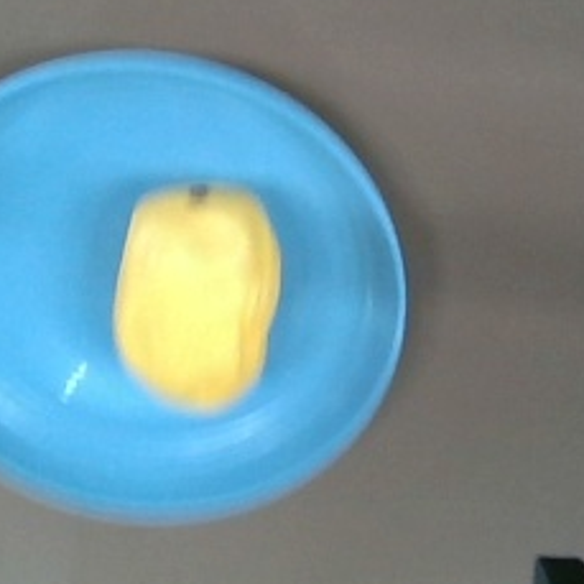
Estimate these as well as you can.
Prompt: Determine whether the potato is wider than 1 inch. Answer yes or no.
Response: Yes

Prompt: From the image, estimate how long the potato really is. Tell me briefly.
Response: About 3.3 inches.

